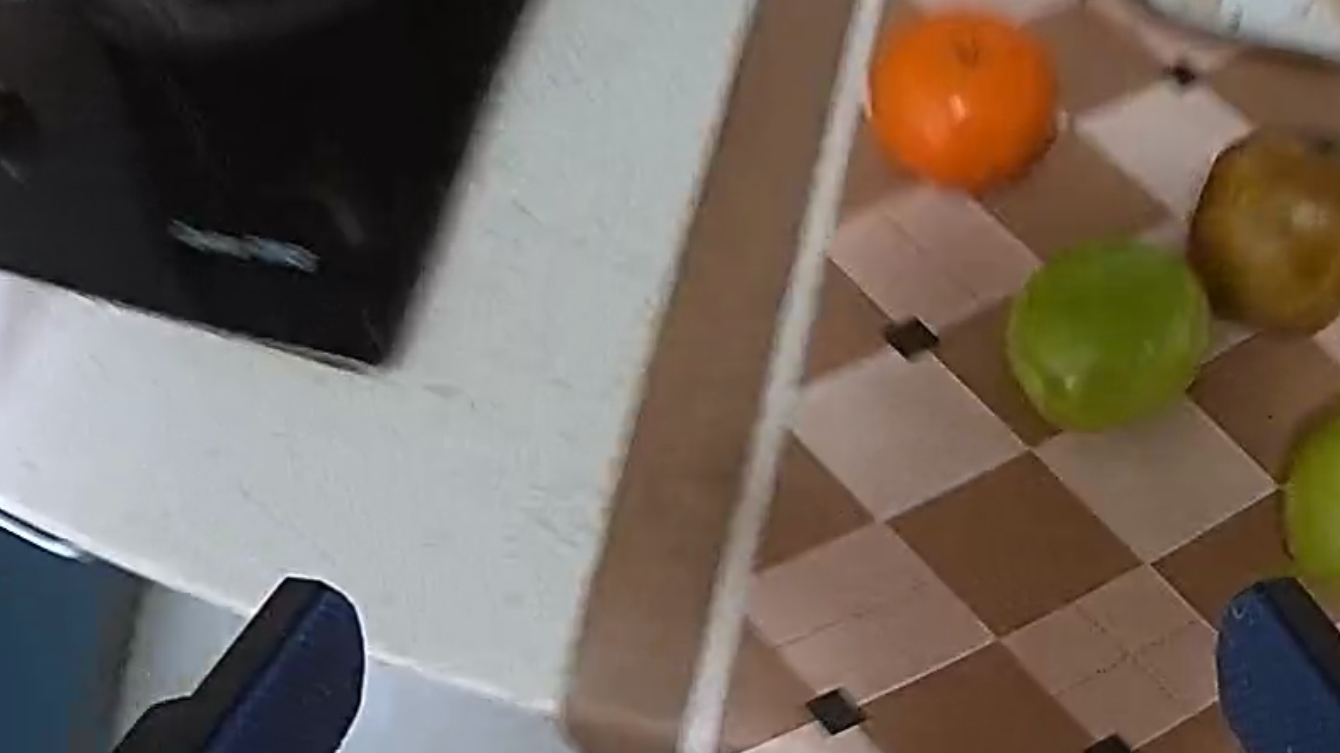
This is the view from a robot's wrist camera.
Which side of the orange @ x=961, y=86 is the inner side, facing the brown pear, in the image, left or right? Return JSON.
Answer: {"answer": "right"}
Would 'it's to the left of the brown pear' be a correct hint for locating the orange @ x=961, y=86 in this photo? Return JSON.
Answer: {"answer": "yes"}
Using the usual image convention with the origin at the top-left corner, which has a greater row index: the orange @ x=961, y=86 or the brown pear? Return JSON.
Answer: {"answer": "the brown pear"}
